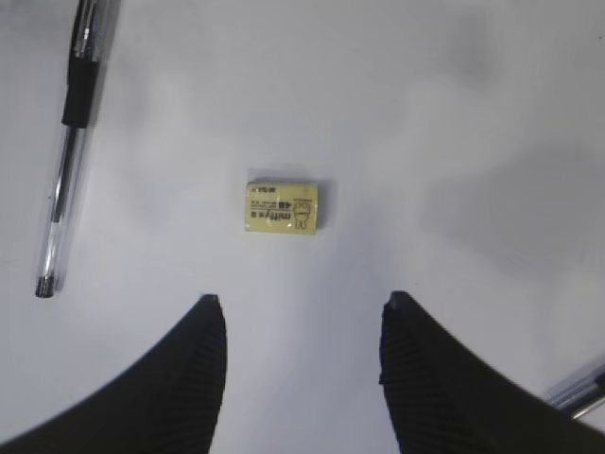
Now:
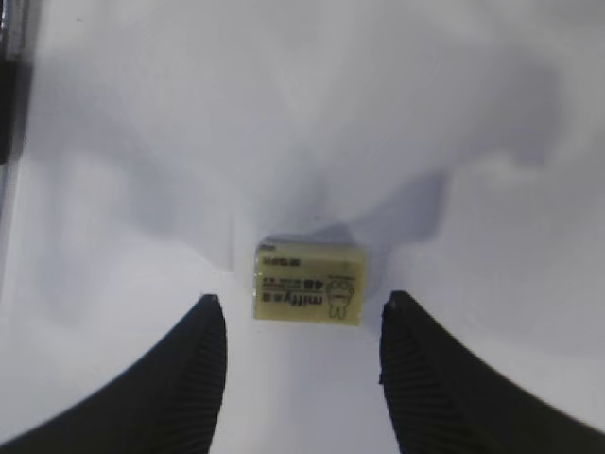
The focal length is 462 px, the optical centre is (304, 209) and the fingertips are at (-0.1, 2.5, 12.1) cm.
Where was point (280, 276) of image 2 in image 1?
[262, 199]
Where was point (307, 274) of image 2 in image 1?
[280, 198]
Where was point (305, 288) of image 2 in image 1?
[279, 207]
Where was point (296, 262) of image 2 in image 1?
[273, 190]
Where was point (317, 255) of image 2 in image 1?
[286, 185]
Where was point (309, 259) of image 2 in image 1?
[281, 188]
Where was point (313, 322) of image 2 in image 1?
[285, 232]
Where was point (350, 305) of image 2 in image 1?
[308, 219]
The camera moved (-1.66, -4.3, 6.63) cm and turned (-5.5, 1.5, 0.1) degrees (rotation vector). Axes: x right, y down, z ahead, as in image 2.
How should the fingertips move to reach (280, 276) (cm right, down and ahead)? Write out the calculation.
Same point in image 1: (262, 199)
Lens distortion: small
Corrected for the turn = (262, 199) rotated by (5.5, -1.5, -0.1) degrees = (249, 154)
Parallax in y = 154 - 276 = -122 px
Pixels from centre = 154 - 209 = -55 px
Depth = (focal length * move down - pixels from centre * move ahead) / parallax = (462 * (-4.3) - (-55) * 6.63) / (-122) = (-1986.6 - (-364.65)) / (-122) = -1621.95 / (-122) = 13.3 cm
Right of the camera = (x - centre x) * depth / focal length = (280 - 304) * 13.3 / 462 = -0.7 cm
Down from the camera = (y - centre y) * depth / focal length = (276 - 209) * 13.3 / 462 = 1.9 cm
From the fingertips = (right, down, depth) - fingertips = (-0.7, 1.9, 13.3) - (-0.1, 2.5, 12.1) = (-0.6, -0.6, 1.2) cm
Between the fingers? maybe
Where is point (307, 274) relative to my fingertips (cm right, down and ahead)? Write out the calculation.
Same point in image 1: (280, 198)
Lens distortion: small
Corrected for the turn = (280, 198) rotated by (5.5, -1.5, -0.1) degrees = (268, 153)
Parallax in y = 153 - 274 = -121 px
Pixels from centre = 153 - 209 = -56 px
Depth = (focal length * move down - pixels from centre * move ahead) / parallax = (462 * (-4.3) - (-56) * 6.63) / (-121) = (-1986.6 - (-371.28)) / (-121) = -1615.32 / (-121) = 13.3 cm
Right of the camera = (x - centre x) * depth / focal length = (307 - 304) * 13.3 / 462 = 0.1 cm
Down from the camera = (y - centre y) * depth / focal length = (274 - 209) * 13.3 / 462 = 1.9 cm
From the fingertips = (right, down, depth) - fingertips = (0.1, 1.9, 13.3) - (-0.1, 2.5, 12.1) = (0.2, -0.6, 1.2) cm
Between the fingers? maybe
